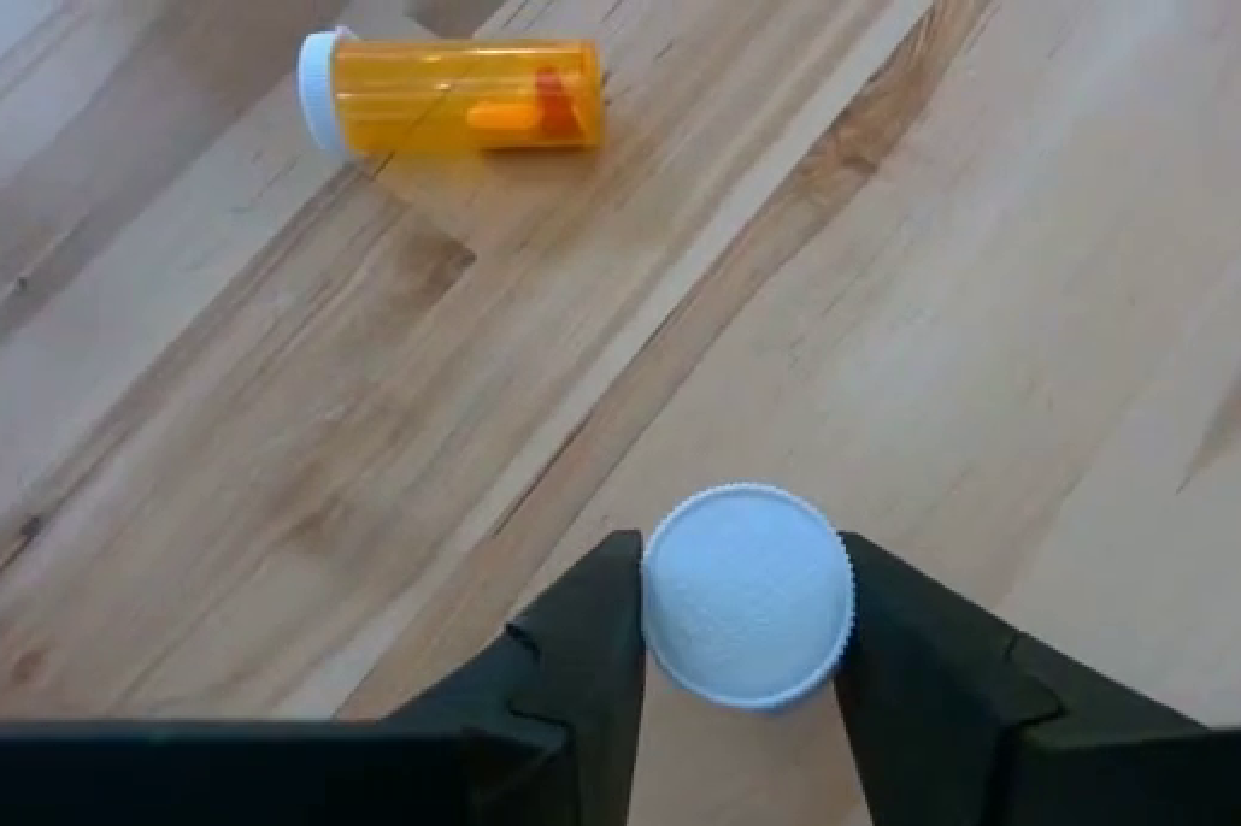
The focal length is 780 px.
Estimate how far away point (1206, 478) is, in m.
0.157
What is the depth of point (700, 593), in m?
0.089
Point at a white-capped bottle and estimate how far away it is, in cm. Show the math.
Pixel: (743, 596)
Edge pixels: (749, 482), (749, 709)
Apparent size = 709 - 482 = 227 px
Actual size ~ 2.5 cm
Depth = focal length * actual size / apparent size = 780 * 2.5 / 227 = 8.6 cm
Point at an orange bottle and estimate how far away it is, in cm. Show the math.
Pixel: (454, 97)
Edge pixels: (300, 95), (603, 81)
Apparent size = sqrt((603 - 300)**2 + (95 - 81)**2) = 303 px
Actual size ~ 6.6 cm
Depth = focal length * actual size / apparent size = 780 * 6.6 / 303 = 17.0 cm
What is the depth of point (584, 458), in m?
0.167
